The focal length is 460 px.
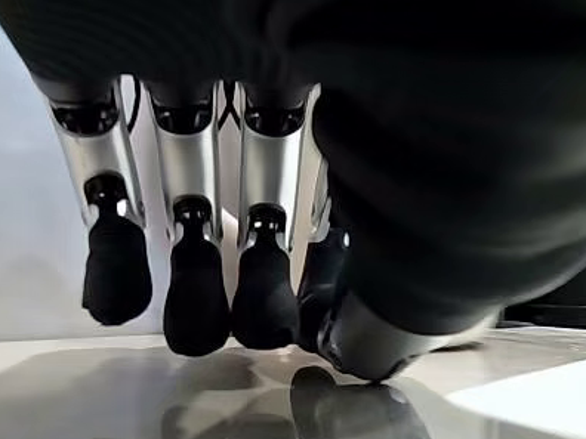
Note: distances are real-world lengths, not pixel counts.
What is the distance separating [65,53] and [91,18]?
10 mm

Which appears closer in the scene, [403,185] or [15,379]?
[403,185]

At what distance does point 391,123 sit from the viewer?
2.56 inches

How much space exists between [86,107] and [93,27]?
0.051 meters

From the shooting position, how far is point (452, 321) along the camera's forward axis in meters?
0.088

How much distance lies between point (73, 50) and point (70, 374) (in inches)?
3.76

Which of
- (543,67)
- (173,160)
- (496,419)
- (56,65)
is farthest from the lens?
(173,160)

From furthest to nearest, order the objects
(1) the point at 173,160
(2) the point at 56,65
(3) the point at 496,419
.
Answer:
1. (1) the point at 173,160
2. (3) the point at 496,419
3. (2) the point at 56,65

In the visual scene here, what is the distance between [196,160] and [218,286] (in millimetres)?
37

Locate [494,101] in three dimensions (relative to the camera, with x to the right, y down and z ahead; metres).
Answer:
(0.022, -0.013, 0.056)

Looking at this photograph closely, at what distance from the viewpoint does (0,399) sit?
0.102 metres

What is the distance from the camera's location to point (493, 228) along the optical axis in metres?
0.068

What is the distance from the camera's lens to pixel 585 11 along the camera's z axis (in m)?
0.049

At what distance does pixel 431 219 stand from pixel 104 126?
0.299 ft

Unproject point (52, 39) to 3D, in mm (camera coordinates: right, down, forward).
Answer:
(-37, -27, 73)

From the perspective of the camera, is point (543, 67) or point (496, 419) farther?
point (496, 419)

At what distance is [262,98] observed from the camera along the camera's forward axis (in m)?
0.130

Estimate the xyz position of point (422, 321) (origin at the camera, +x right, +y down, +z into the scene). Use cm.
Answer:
(2.5, 2.0, 8.9)

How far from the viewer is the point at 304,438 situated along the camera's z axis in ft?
0.288

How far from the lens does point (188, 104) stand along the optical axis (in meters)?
0.125

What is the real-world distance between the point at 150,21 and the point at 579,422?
0.116 metres

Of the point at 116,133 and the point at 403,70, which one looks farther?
the point at 116,133

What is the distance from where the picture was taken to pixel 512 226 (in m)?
0.068
